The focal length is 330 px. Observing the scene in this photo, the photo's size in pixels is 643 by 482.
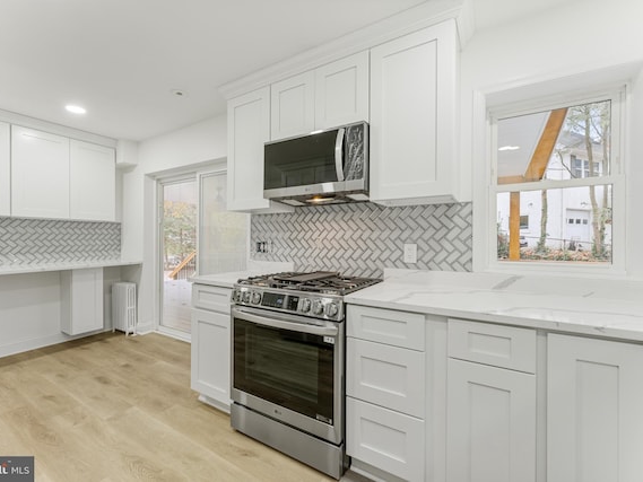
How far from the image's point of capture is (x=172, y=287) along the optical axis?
4.24 metres

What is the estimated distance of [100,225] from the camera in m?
4.13

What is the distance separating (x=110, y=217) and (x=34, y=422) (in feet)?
7.95

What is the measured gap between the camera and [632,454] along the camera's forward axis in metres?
1.13

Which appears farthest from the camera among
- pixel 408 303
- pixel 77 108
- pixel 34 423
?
pixel 77 108

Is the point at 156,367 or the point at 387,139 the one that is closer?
the point at 387,139

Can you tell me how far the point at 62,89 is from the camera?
8.80ft

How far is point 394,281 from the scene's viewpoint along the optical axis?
2170mm

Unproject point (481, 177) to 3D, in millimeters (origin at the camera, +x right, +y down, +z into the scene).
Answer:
(955, -378, 1971)

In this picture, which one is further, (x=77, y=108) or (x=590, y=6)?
(x=77, y=108)

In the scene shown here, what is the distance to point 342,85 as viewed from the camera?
6.77 feet

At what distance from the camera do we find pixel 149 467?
1750mm

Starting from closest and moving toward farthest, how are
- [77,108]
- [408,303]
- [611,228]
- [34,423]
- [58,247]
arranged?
[408,303], [611,228], [34,423], [77,108], [58,247]

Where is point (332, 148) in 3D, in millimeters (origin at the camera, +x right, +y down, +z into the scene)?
(68, -566, 2007)

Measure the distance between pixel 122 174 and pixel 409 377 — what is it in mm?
4433

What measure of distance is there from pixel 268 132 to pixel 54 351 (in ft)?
11.1

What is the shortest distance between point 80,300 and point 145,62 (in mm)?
2810

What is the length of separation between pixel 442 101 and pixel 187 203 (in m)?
3.20

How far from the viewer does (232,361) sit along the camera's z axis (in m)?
2.12

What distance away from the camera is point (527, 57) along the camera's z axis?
1.84m

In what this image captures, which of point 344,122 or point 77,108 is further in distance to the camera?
point 77,108

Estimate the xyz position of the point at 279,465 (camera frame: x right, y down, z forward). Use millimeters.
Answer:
(-229, 1228, 1794)

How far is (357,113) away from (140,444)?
238cm
